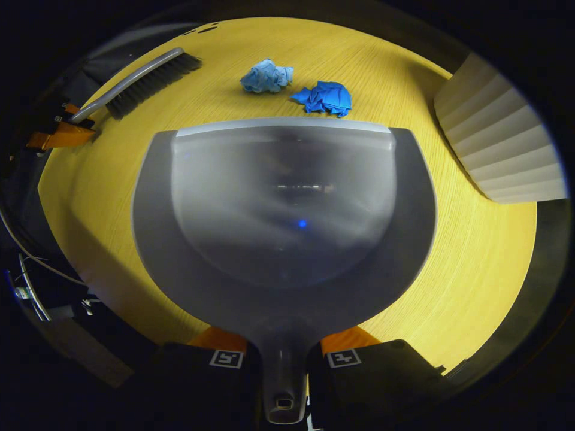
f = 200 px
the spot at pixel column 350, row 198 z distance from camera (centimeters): 14.5
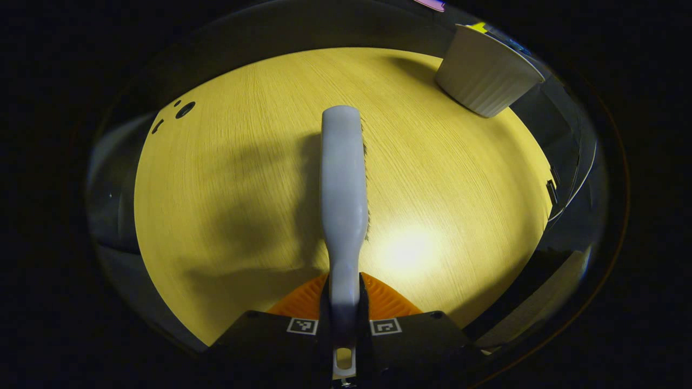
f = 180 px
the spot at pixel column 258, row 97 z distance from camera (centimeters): 18.6
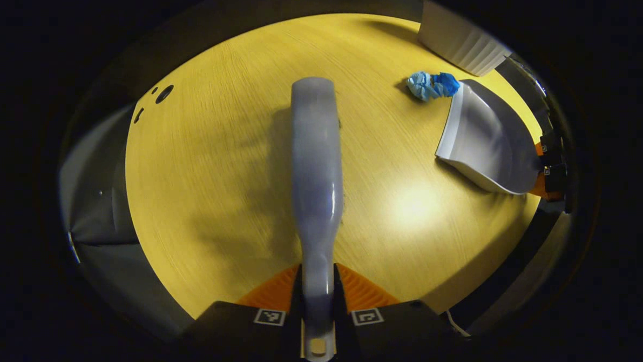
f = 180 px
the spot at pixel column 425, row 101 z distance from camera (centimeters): 16.5
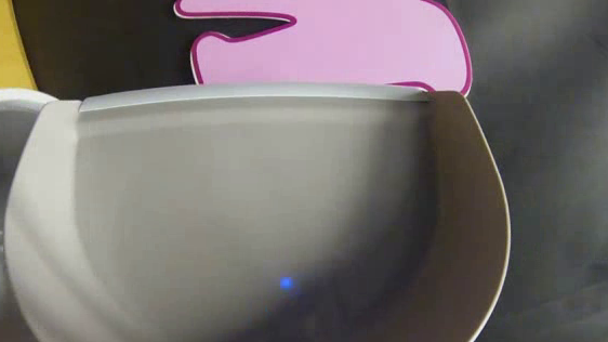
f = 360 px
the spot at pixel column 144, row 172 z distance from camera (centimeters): 14.3
